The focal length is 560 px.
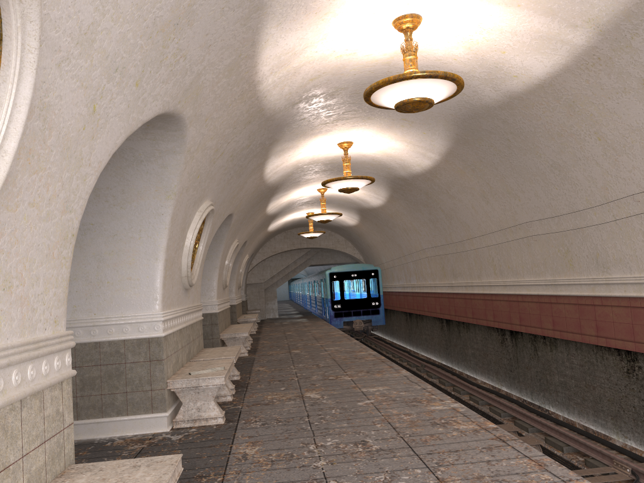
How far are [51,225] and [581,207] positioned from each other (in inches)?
267

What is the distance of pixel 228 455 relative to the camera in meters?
4.77

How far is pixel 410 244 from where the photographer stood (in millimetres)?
16371

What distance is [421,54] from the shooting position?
654cm

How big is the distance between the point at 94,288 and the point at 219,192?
8.87 feet

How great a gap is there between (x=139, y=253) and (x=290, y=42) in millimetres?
2635

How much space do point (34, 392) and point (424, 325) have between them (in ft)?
49.2

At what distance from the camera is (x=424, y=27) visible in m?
5.87

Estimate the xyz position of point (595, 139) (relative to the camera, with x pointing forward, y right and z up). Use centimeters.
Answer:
(652, 320, 119)

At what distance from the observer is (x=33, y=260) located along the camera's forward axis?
269cm

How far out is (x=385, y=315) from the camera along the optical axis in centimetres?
2272

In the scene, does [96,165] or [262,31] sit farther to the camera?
[262,31]

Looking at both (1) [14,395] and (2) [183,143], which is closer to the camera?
(1) [14,395]

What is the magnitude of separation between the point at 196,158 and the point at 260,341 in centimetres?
1001

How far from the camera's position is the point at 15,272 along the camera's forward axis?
252 cm

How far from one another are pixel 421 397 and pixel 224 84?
4.10 metres

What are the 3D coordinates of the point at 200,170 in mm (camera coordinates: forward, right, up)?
(6250, -1357, 793)

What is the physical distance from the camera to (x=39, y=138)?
8.34ft

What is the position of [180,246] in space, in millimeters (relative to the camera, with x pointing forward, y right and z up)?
(6689, -1701, -57)

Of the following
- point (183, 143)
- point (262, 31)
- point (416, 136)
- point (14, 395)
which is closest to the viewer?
point (14, 395)

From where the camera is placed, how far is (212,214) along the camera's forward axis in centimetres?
782

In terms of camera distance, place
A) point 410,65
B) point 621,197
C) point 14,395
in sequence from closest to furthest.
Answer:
point 14,395, point 410,65, point 621,197

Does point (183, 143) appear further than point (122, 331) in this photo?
No
